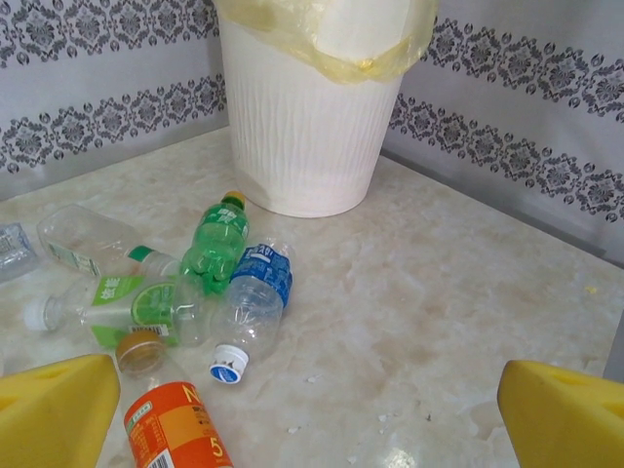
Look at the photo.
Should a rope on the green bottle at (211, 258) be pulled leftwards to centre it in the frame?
no
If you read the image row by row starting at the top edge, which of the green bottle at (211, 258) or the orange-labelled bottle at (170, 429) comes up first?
the green bottle
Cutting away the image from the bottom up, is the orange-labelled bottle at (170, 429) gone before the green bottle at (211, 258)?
yes
